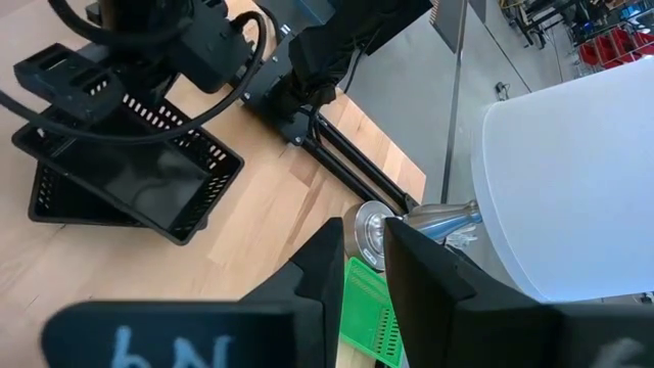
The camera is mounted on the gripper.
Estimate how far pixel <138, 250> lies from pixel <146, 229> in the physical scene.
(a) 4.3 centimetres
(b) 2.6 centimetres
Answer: (b) 2.6 centimetres
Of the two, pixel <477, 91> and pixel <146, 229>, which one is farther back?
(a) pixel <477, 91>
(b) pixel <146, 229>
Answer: (a) pixel <477, 91>
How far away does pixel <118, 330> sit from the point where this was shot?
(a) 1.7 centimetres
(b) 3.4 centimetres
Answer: (b) 3.4 centimetres
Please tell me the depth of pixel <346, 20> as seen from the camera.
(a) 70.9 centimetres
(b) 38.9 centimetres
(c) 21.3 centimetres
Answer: (b) 38.9 centimetres
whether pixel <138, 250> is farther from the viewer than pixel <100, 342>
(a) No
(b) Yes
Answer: (b) Yes
